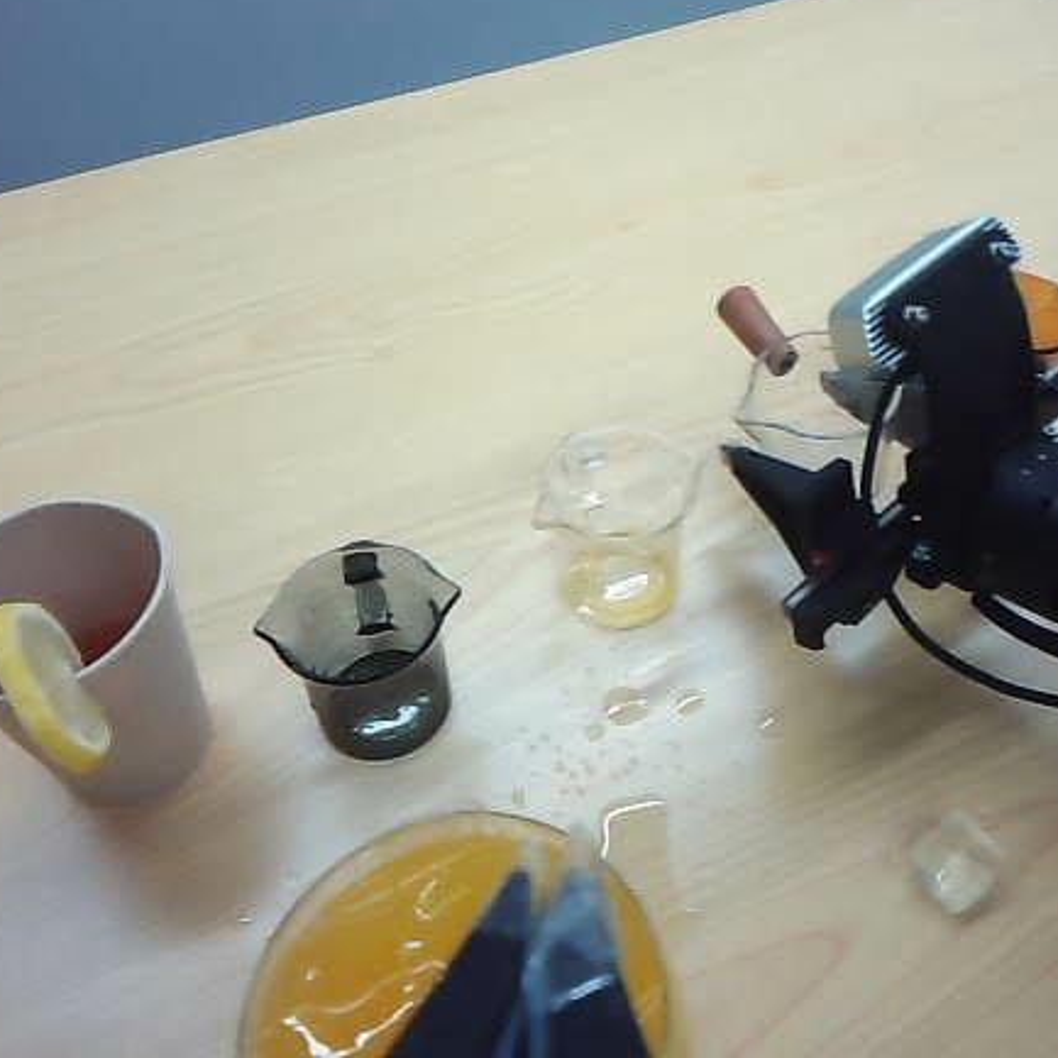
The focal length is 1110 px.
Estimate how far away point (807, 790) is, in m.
0.408
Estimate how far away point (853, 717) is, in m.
0.429
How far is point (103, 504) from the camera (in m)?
0.367
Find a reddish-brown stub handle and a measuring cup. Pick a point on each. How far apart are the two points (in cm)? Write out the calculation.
Reddish-brown stub handle: pixel (739, 306), depth ~ 49.6 cm
Measuring cup: pixel (614, 497), depth ~ 50.1 cm
Offset in the image plane ~ 10.2 cm
Depth offset = 50.1 - 49.6 = 0.5 cm
Straight-line distance = sqrt(offset in the image plane**2 + depth offset**2) = sqrt(10.2**2 + 0.5**2) = 10.2 cm
